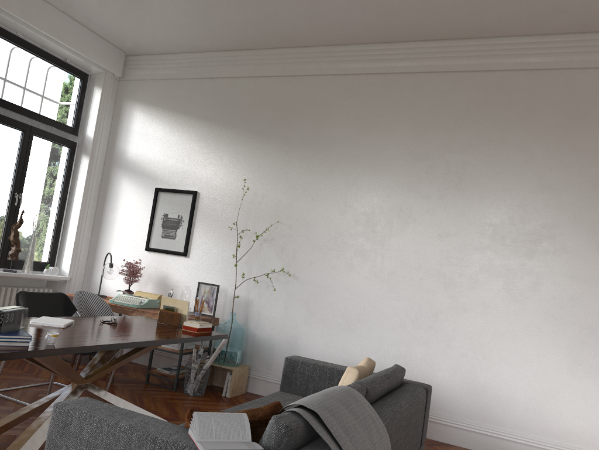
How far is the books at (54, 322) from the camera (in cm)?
376.1
